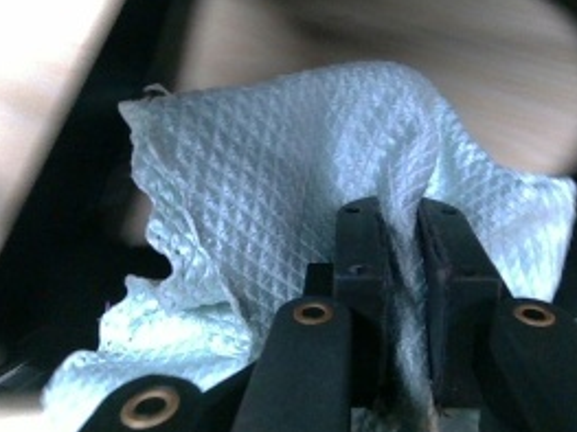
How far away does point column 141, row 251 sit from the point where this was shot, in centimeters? 13.3
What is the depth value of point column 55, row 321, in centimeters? 12.3
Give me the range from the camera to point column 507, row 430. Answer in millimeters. 59
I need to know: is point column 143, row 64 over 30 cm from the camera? No.
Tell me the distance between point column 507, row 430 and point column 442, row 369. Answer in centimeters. 1.5
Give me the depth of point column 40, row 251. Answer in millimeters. 137
